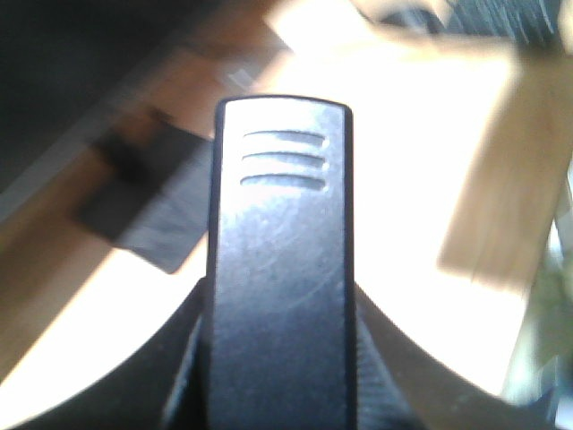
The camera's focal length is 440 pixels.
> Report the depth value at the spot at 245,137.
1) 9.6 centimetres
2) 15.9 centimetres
1)
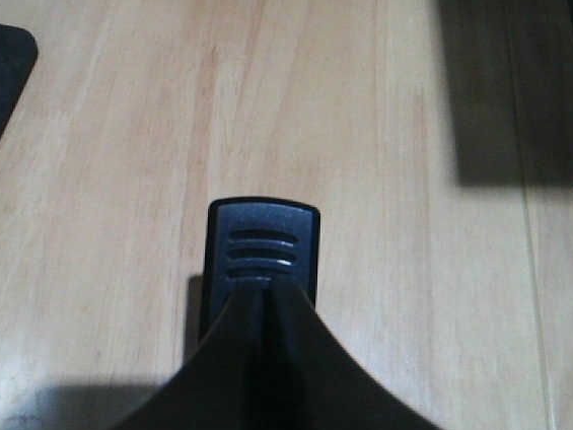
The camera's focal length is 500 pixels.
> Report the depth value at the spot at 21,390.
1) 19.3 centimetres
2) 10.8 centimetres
1)
